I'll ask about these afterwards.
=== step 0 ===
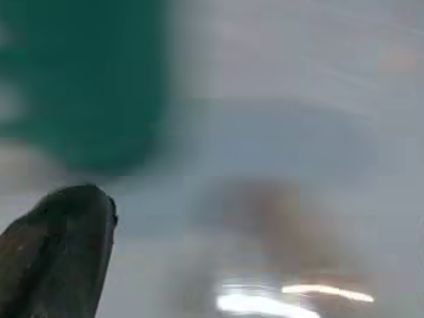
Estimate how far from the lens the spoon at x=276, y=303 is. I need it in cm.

13.9

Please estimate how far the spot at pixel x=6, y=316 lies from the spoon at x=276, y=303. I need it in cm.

9.2

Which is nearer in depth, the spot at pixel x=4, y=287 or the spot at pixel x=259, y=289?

spot at pixel x=4, y=287

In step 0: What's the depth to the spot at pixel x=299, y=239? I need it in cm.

16.1

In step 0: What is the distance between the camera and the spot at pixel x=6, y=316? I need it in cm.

6.1

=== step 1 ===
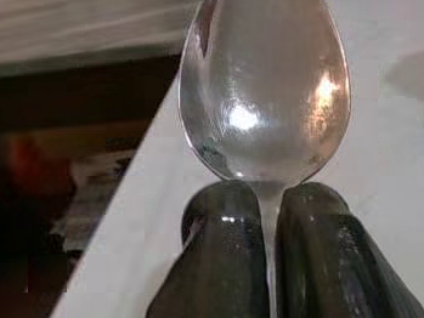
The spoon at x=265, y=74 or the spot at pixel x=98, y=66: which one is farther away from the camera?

spot at pixel x=98, y=66

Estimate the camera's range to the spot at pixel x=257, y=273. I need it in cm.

7.0

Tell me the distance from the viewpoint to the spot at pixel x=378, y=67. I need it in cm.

33.5

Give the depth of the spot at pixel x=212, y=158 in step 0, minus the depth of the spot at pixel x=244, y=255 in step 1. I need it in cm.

13.3

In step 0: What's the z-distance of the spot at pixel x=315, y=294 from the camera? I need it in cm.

14.1

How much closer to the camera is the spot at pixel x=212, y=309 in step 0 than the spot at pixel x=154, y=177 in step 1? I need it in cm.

13.0

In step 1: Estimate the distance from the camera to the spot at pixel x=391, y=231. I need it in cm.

19.8

